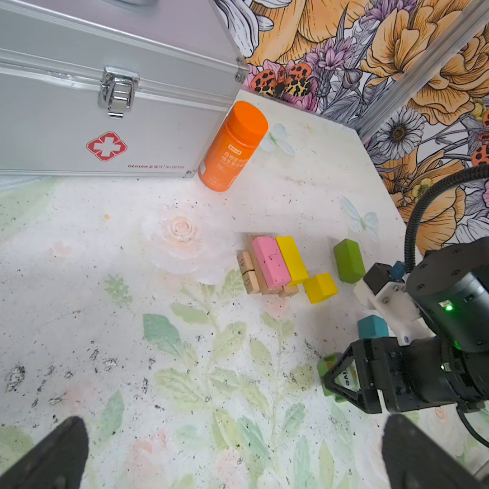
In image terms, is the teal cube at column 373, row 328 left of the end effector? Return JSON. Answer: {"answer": false}
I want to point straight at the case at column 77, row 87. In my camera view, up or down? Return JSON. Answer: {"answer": "up"}
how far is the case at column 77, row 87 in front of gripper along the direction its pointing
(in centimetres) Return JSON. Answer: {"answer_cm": 23.3}
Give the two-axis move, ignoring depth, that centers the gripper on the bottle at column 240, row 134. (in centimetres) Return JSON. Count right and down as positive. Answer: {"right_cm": 0.8, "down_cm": -5.0}
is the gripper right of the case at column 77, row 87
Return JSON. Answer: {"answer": true}
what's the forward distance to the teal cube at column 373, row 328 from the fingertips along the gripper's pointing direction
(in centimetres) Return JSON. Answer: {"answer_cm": 29.0}
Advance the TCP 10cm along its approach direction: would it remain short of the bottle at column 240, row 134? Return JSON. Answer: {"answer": true}
